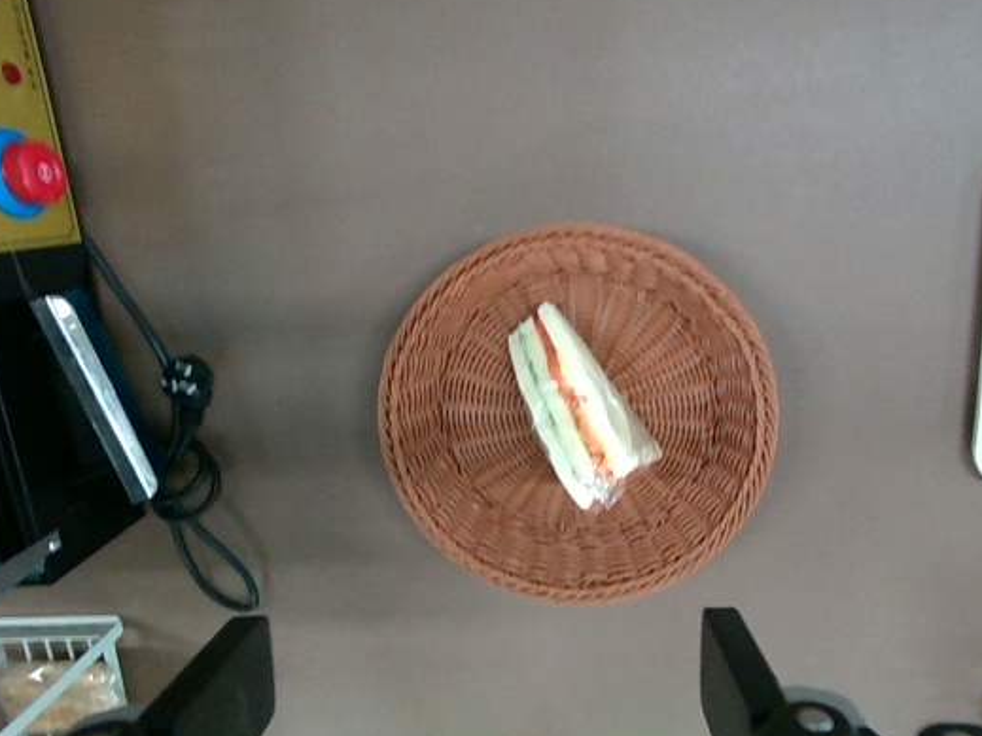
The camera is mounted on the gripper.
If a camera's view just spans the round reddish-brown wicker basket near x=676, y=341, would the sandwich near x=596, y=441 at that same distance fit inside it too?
Yes.
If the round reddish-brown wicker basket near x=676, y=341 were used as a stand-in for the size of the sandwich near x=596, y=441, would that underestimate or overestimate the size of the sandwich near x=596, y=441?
Overestimate.
